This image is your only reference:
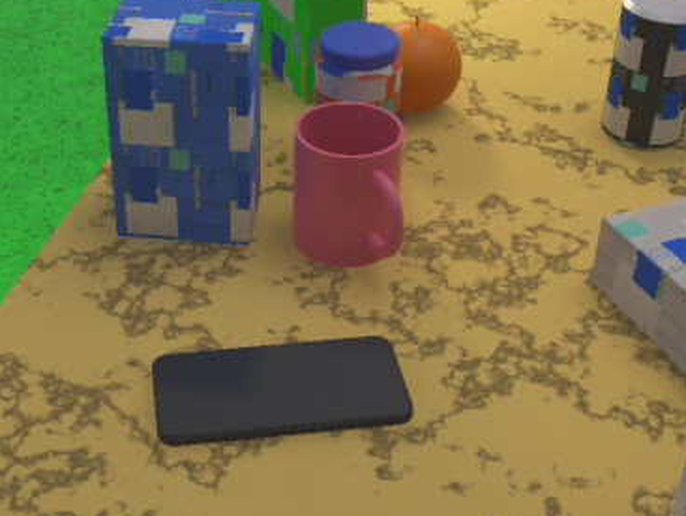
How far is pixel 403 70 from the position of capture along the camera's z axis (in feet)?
3.129

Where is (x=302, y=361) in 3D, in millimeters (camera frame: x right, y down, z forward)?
(-26, 64, 730)

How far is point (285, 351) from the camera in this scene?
736 mm

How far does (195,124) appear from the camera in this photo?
2.551ft

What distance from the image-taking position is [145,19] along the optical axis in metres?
0.763

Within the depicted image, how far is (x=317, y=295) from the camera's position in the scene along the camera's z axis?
79.6cm

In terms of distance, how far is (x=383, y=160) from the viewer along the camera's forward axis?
0.777m

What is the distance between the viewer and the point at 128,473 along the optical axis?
660 millimetres

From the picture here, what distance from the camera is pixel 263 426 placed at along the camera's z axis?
0.684 meters

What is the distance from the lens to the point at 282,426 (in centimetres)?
68.5
